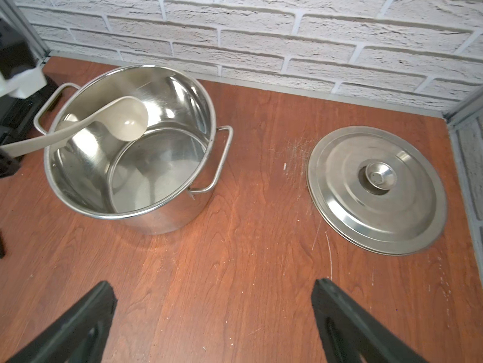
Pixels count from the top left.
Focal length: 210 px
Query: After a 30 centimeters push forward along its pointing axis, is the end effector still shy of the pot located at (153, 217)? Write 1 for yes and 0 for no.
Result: 0
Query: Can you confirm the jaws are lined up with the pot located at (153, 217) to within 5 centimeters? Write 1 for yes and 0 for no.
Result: 0
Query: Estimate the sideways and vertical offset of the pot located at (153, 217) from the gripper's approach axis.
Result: 8.8 centimeters left; 9.0 centimeters down
